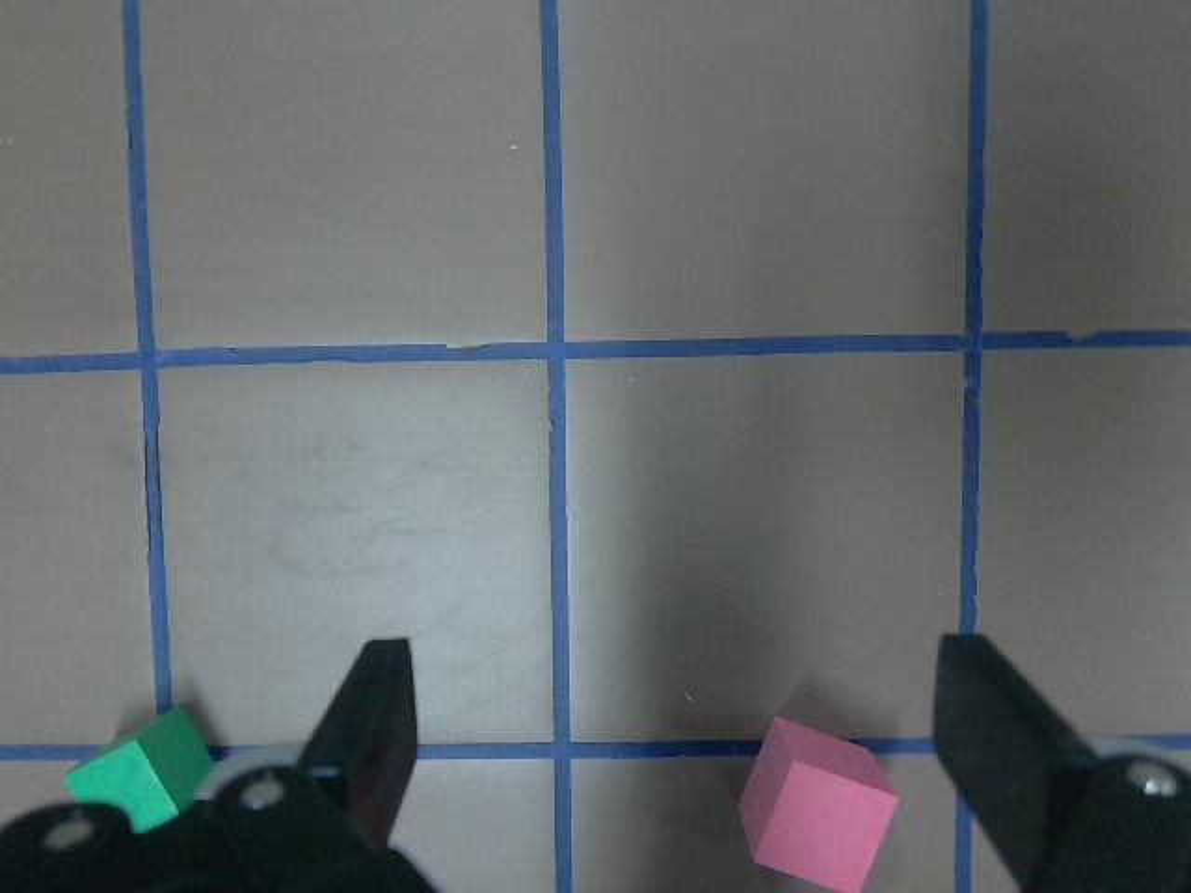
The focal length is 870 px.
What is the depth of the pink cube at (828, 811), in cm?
46.8
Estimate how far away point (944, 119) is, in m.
0.49
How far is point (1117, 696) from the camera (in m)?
0.52
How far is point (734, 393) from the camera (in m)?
0.50
